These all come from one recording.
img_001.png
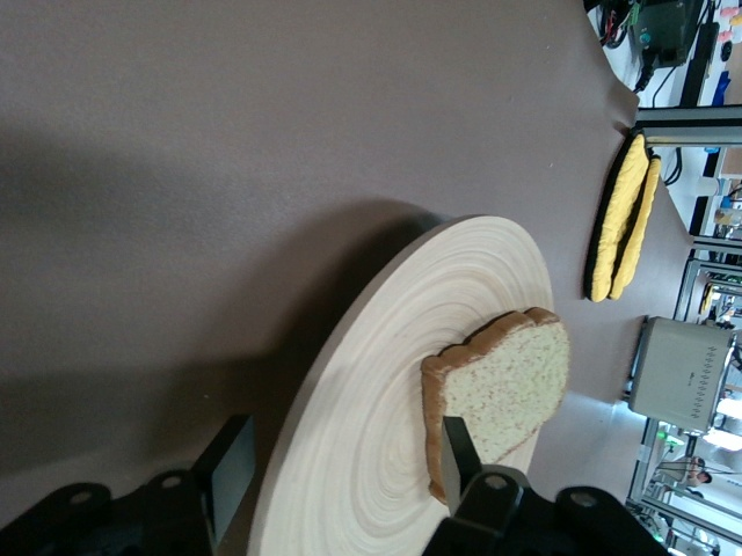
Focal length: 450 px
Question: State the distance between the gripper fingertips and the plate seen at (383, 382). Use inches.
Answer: 3.7

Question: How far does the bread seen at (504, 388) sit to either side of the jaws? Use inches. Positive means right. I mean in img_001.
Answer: 4.1

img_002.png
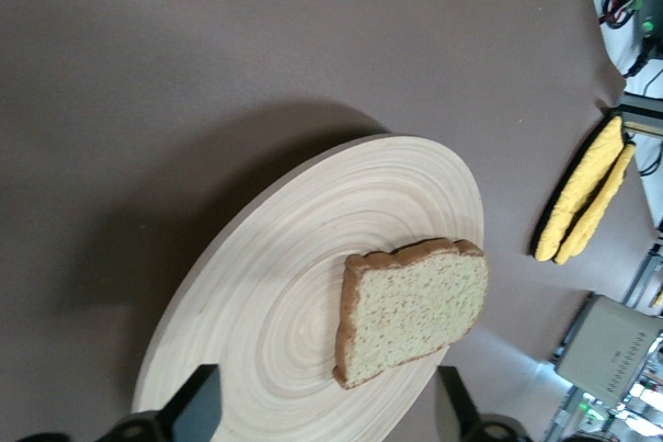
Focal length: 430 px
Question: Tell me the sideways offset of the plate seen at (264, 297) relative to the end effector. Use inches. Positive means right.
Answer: -1.8

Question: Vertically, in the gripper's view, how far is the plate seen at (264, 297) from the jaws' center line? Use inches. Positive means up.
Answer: 0.6

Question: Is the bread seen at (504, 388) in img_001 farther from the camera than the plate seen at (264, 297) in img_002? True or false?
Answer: True

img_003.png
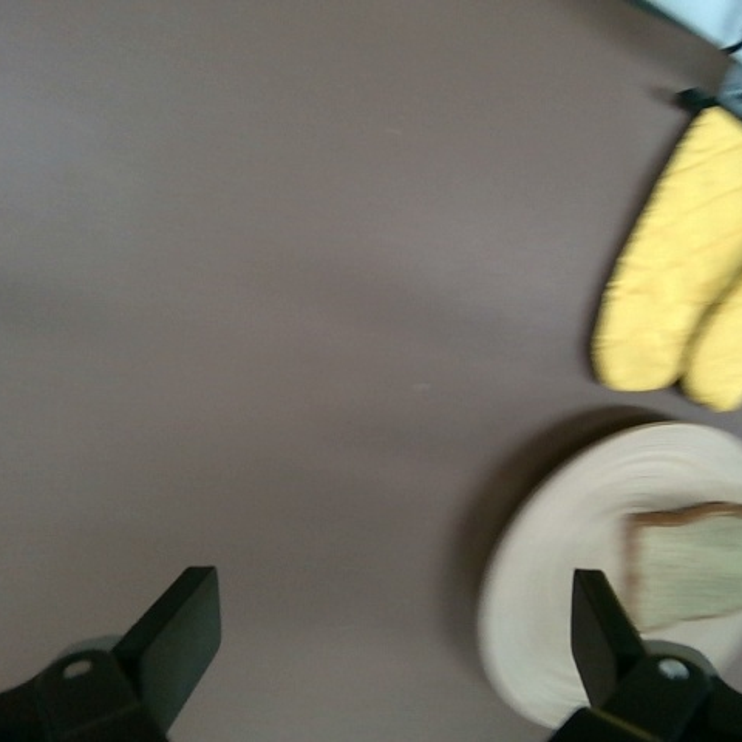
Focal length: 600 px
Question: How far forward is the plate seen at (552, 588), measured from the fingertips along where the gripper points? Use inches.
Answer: 13.6

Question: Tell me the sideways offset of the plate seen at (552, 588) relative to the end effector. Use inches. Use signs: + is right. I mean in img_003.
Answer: 4.5

